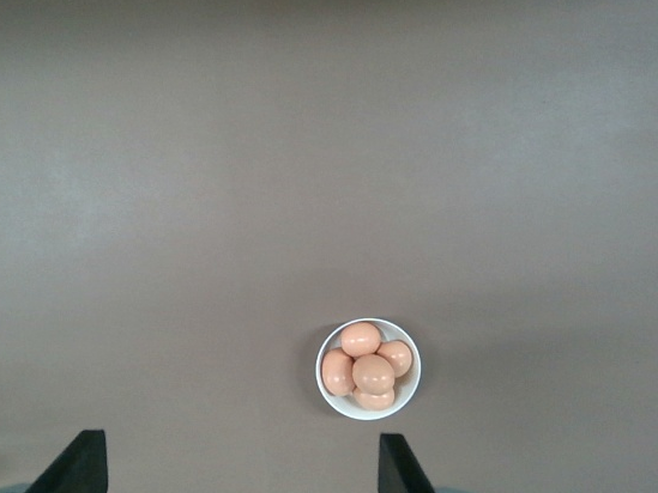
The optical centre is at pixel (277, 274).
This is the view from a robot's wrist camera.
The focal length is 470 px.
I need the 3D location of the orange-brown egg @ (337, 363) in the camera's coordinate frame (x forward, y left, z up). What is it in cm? (52.7, -6.8, -10.1)
